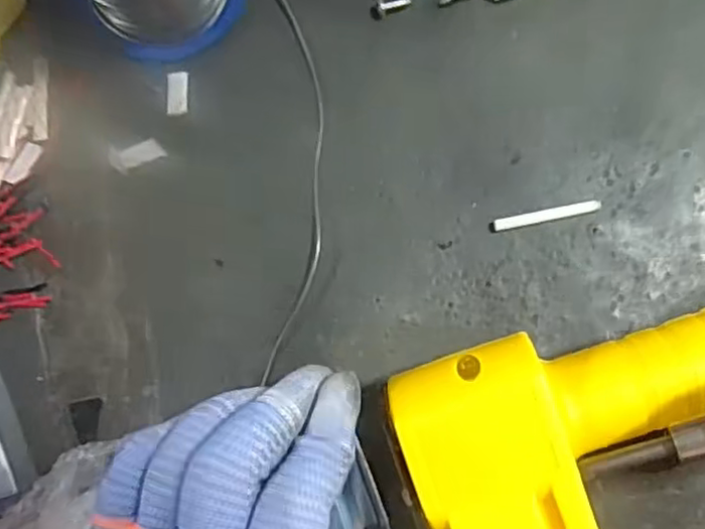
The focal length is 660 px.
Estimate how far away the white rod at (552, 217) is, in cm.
25.1
